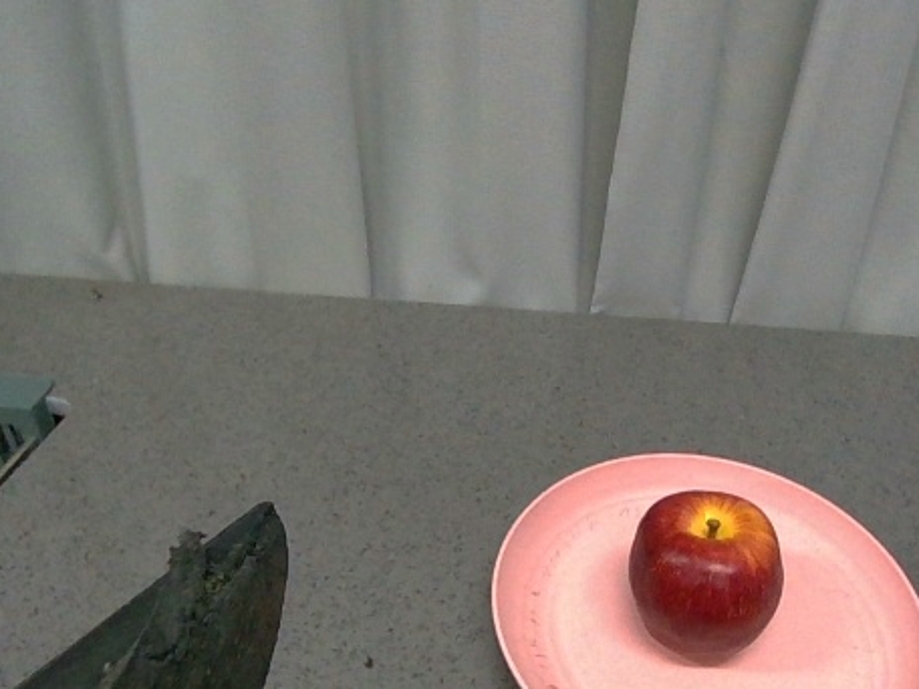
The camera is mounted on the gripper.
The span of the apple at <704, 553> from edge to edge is 74mm.
